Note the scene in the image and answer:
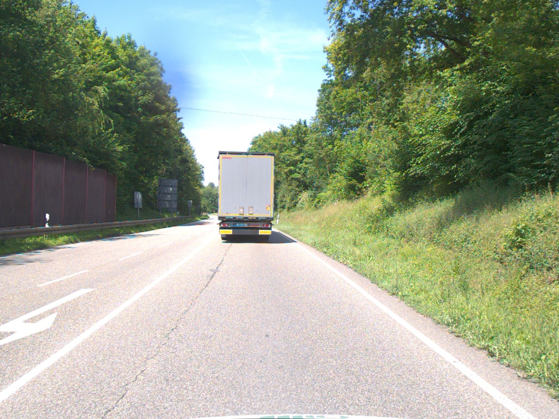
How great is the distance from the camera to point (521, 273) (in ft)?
34.1

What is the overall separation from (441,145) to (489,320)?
13.2 metres

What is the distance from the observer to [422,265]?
1413 cm

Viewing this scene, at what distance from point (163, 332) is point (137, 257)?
11.1 m

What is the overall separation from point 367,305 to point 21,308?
17.5ft

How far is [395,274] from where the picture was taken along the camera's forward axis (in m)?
12.1

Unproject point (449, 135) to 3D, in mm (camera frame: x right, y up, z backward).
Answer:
(6089, 2530, -20264)

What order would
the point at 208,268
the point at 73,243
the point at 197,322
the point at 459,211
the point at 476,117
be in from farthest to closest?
the point at 73,243, the point at 476,117, the point at 459,211, the point at 208,268, the point at 197,322

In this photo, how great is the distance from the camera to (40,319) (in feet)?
25.4

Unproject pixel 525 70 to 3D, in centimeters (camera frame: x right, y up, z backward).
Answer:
(749, 405, -1722)

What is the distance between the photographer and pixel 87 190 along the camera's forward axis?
35251 mm

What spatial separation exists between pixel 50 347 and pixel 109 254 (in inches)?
521

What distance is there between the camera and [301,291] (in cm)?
1043

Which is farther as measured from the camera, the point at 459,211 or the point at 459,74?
the point at 459,74

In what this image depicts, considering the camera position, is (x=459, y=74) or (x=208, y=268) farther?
(x=459, y=74)

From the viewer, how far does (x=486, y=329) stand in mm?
6774

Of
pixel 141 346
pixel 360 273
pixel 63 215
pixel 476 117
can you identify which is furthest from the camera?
pixel 63 215

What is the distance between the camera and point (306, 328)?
728 centimetres

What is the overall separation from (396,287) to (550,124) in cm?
724

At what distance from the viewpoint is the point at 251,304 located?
889 cm

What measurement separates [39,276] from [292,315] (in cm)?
739

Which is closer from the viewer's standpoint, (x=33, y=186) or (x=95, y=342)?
(x=95, y=342)

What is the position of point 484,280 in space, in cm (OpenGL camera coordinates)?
(389, -129, -1074)
